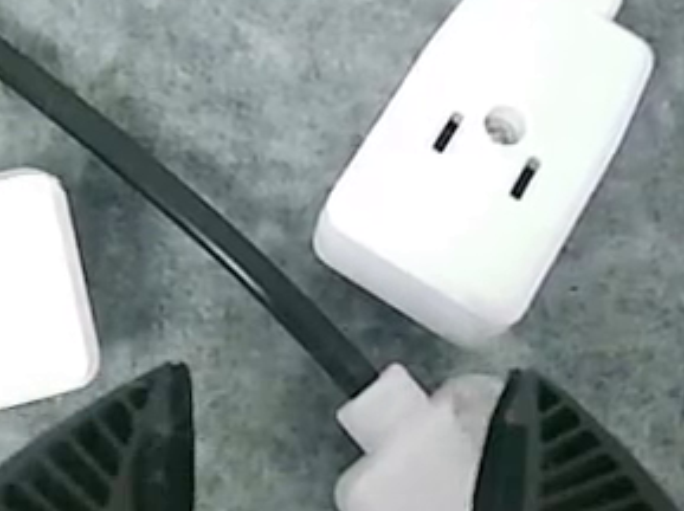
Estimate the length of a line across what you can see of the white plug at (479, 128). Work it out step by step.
True size ≈ 3.0 cm
Edge pixels: (402, 82), (591, 195)
Size in pixels = sqrt((591 - 402)^2 + (195 - 82)^2) = 220 px
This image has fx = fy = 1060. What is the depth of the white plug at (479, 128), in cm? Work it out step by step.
Depth = focal length * true size / size in pixels = 1060 * 3.0 / 220 = 14.5 cm
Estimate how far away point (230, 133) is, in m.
0.167
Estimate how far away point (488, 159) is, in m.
0.144
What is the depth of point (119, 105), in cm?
16.7
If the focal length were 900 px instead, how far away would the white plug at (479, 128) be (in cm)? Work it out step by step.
Depth = focal length * true size / size in pixels = 900 * 3.0 / 220 = 12.3 cm
